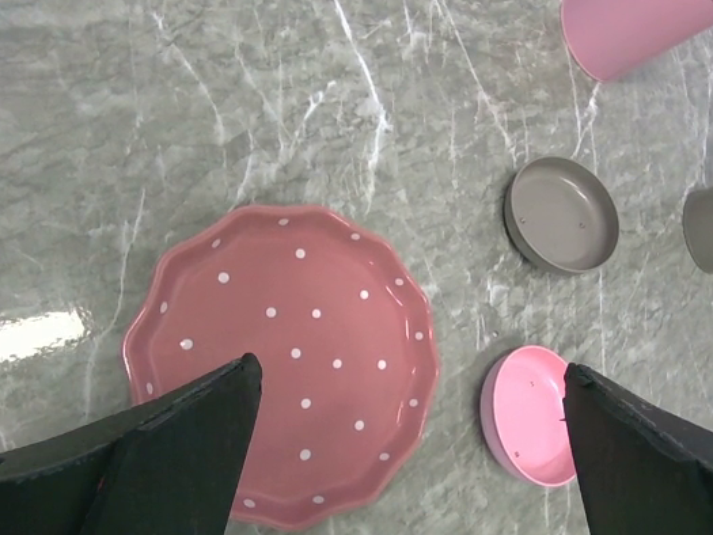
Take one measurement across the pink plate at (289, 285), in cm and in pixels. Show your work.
Real size ≈ 19.2 cm
Opposite edges: (191, 239), (392, 476)
Size in the image = √((392 − 191)² + (476 − 239)²) = 311 px
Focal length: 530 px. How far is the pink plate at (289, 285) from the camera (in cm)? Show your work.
Distance = focal length × real size ÷ size in the image = 530 × 19.2 ÷ 311 = 32.7 cm
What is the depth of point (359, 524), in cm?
35.9
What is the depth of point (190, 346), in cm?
30.2
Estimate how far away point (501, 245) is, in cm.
46.0
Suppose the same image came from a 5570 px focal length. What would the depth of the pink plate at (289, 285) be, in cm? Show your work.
Distance = focal length × real size ÷ size in the image = 5570 × 19.2 ÷ 311 = 343.9 cm
